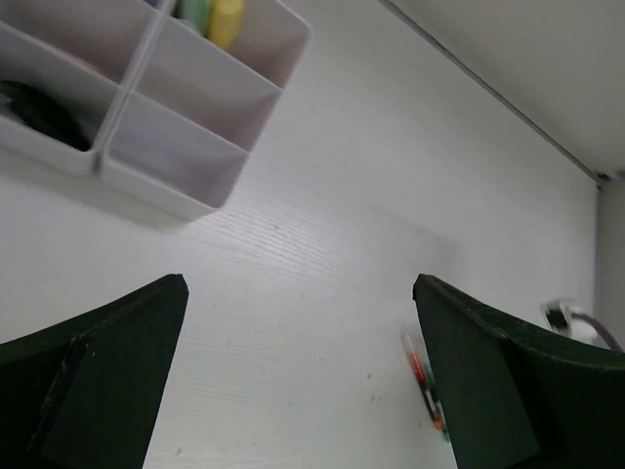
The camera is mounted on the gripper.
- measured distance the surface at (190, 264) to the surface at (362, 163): 9.7 in
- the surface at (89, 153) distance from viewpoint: 9.9 in
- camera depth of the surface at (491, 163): 24.9 in
